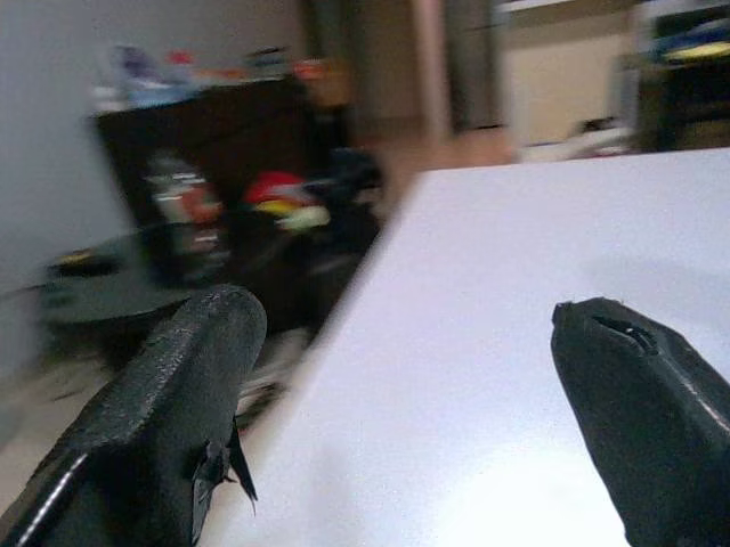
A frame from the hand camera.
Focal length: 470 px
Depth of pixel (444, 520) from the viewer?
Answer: Around 24.6 cm.
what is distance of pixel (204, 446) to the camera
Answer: Around 7.2 cm.
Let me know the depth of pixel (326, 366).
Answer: Around 37.8 cm.
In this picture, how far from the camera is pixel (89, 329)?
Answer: Around 89.8 cm.
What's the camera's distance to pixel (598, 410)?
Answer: Around 8.4 cm.
